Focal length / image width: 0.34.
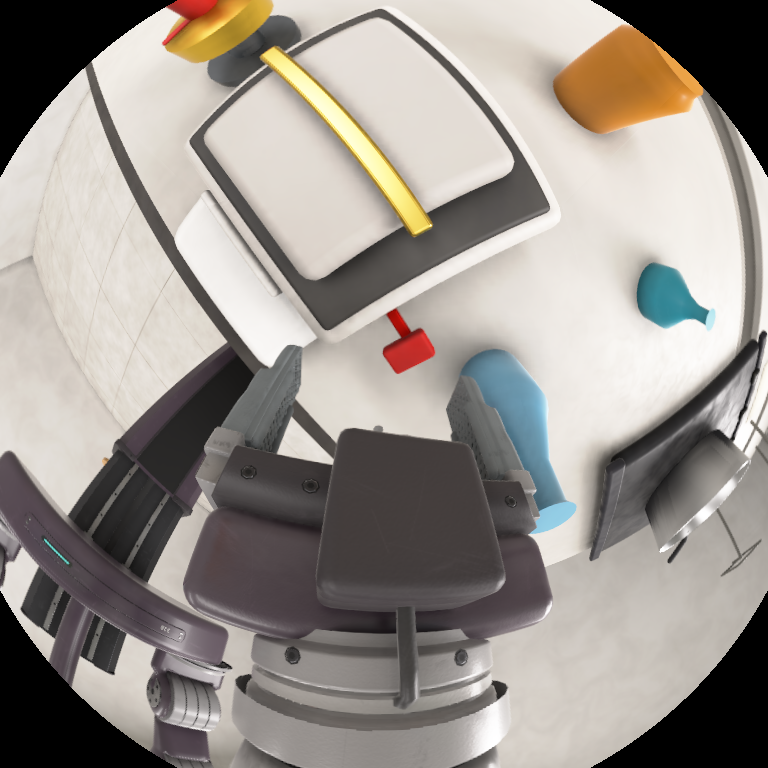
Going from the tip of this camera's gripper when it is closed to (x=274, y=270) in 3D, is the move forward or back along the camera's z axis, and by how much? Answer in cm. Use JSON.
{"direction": "back", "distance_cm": 3.4}

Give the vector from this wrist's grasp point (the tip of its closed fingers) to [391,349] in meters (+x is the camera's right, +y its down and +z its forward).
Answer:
(0.008, -0.020, 0.015)

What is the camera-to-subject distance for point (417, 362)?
0.578 ft

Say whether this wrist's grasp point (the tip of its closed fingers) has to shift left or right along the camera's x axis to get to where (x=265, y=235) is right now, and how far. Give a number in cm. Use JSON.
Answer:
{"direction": "left", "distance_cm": 5.8}

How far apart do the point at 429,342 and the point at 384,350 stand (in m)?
0.03

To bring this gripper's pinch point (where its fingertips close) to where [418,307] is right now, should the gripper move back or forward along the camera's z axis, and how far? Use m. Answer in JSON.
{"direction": "forward", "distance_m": 0.065}

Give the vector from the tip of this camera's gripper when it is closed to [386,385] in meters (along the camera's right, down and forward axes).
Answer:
(0.005, 0.004, 0.109)

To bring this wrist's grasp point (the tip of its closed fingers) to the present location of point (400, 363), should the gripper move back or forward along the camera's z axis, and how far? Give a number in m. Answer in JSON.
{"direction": "forward", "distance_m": 0.019}

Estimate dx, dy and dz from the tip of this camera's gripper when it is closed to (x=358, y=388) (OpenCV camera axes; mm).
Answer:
(-24, 7, 114)

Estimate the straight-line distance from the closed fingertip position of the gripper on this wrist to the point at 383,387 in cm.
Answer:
11.1

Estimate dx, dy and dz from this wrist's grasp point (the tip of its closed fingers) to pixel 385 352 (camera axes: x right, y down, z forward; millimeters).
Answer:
(4, -18, 16)

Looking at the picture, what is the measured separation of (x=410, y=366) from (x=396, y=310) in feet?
0.13

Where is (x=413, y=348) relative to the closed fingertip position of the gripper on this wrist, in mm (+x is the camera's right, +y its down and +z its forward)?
(22, -21, 13)

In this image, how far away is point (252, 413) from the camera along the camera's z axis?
93 mm

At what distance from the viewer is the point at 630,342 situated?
0.21 meters

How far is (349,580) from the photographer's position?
1.16 inches

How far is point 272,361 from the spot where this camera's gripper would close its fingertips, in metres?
0.12

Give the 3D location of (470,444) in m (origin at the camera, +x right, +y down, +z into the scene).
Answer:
(0.043, 0.030, 0.124)

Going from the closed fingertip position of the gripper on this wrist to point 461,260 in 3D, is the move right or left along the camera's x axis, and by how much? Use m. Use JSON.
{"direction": "right", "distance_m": 0.041}

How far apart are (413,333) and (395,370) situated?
2.9 centimetres
